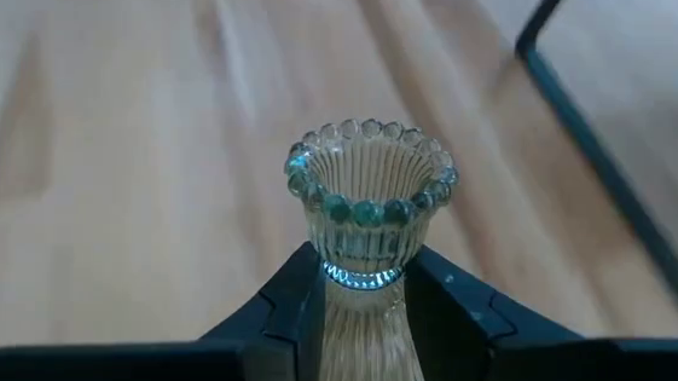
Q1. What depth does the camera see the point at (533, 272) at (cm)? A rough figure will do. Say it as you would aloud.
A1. eighteen centimetres

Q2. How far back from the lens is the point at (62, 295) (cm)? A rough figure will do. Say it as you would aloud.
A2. sixteen centimetres

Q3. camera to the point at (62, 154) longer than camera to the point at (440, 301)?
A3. yes

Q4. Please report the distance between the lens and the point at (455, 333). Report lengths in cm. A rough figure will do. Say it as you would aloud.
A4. seven centimetres

